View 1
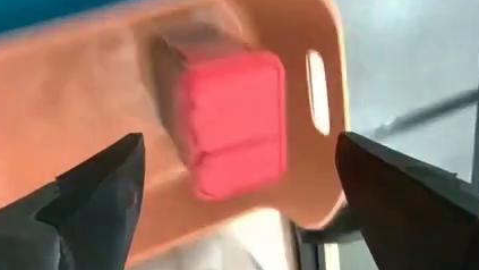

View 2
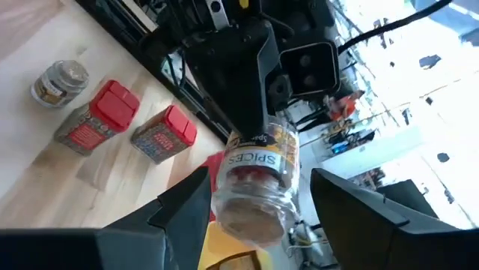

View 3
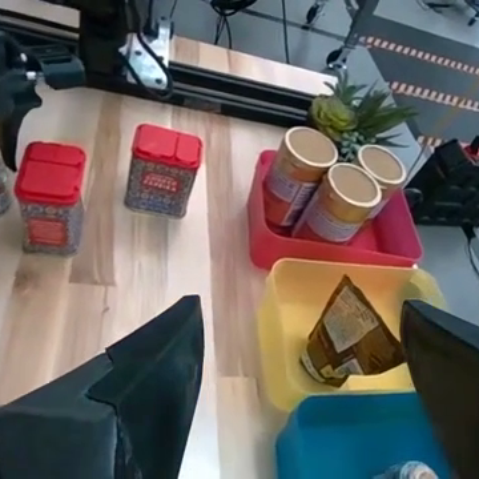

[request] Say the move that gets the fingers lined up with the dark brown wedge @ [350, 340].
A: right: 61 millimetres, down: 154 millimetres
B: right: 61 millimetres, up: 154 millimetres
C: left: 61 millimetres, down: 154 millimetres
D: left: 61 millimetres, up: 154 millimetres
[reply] A: right: 61 millimetres, down: 154 millimetres
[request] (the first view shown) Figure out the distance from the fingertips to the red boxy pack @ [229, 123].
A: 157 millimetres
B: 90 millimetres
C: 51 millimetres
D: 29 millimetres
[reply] C: 51 millimetres
